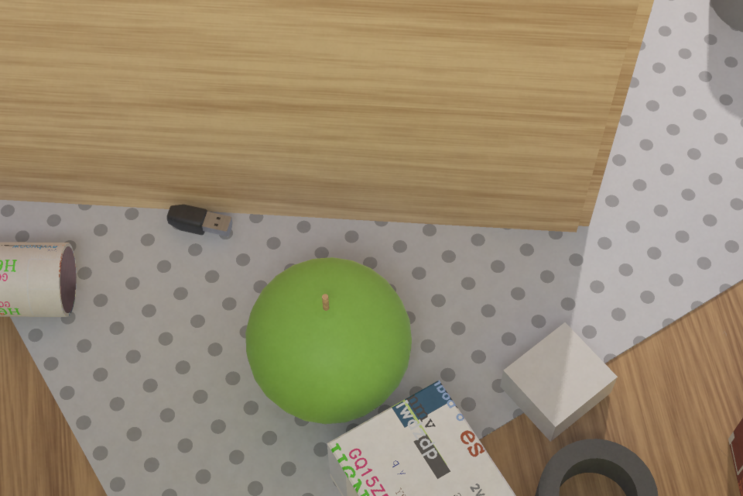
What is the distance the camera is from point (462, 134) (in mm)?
557

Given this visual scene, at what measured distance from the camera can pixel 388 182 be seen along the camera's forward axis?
0.60 metres

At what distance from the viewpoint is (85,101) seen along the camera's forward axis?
1.816 ft

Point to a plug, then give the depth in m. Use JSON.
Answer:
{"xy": [198, 220], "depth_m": 0.616}

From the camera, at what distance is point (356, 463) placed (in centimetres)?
52.8

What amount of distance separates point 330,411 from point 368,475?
0.03 m

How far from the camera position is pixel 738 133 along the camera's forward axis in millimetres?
649

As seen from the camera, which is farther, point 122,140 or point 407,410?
point 122,140

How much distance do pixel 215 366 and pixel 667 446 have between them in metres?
0.20

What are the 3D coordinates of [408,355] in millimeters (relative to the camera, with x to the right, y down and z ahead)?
(15, 44, 556)

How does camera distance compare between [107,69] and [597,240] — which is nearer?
[107,69]

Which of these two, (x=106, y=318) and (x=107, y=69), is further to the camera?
(x=106, y=318)

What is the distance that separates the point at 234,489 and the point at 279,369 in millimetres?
65

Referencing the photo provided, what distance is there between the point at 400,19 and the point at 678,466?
22.9cm

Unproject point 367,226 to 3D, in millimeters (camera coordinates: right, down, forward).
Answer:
(-2, -10, 627)

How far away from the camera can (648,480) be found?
1.808 ft

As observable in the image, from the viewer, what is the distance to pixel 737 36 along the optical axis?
67.6cm

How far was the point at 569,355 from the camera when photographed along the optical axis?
0.58 m
